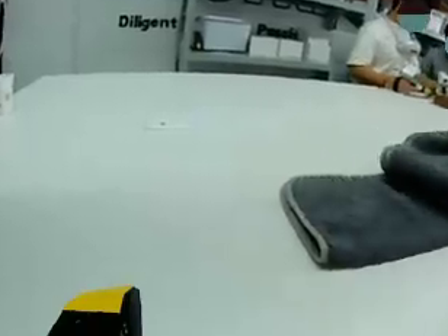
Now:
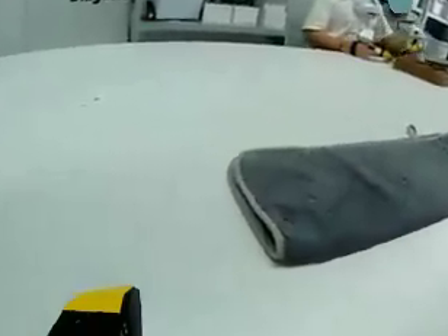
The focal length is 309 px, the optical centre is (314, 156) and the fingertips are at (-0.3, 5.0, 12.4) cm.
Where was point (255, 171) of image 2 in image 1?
[304, 193]
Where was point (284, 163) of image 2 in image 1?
[329, 187]
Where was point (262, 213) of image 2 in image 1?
[310, 226]
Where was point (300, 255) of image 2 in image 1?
[342, 260]
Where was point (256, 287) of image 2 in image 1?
[299, 289]
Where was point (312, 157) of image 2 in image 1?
[353, 184]
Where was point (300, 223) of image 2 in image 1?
[342, 235]
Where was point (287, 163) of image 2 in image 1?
[332, 187]
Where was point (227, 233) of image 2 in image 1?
[276, 243]
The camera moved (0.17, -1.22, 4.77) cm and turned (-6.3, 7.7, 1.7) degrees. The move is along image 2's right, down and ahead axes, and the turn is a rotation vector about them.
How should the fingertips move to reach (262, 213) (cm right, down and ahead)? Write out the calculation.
Match in image 1: (310, 226)
Lens distortion: small
Corrected for the turn = (310, 226) rotated by (6.3, -7.7, -1.7) degrees = (270, 192)
Shift in y = 192 − 213 = -21 px
Pixels from centre = 192 − 156 = 36 px
Depth = (focal length × move down − pixels from centre × move ahead) ÷ shift = (309 × (-1.22) − 36 × 4.77) ÷ (-21) = (-376.98 − 171.72) ÷ (-21) = -548.7 ÷ (-21) = 26.1 cm
Right of the camera = (x − centre x) × depth ÷ focal length = (262 − 314) × 26.1 ÷ 309 = -4.4 cm
Down from the camera = (y − centre y) × depth ÷ focal length = (213 − 156) × 26.1 ÷ 309 = 4.8 cm
Offset = (right, down, depth) − fingertips = (-4.4, 4.8, 26.1) − (-0.3, 5.0, 12.4) = (-4.1, -0.2, 13.7) cm
Would the fingertips close on that exact spot? no
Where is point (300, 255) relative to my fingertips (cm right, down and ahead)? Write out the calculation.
Match in image 1: (342, 260)
Lens distortion: small
Corrected for the turn = (342, 260) rotated by (6.3, -7.7, -1.7) degrees = (303, 223)
Shift in y = 223 − 255 = -32 px
Pixels from centre = 223 − 156 = 67 px
Depth = (focal length × move down − pixels from centre × move ahead) ÷ shift = (309 × (-1.22) − 67 × 4.77) ÷ (-32) = (-376.98 − 319.59) ÷ (-32) = -696.57 ÷ (-32) = 21.8 cm
Right of the camera ≈ -1.1 cm
Down from the camera ≈ 7.2 cm
Offset = (right, down, depth) − fingertips = (-1.1, 7.2, 21.8) − (-0.3, 5.0, 12.4) = (-0.8, 2.2, 9.4) cm
Would the fingertips close on that exact spot? no
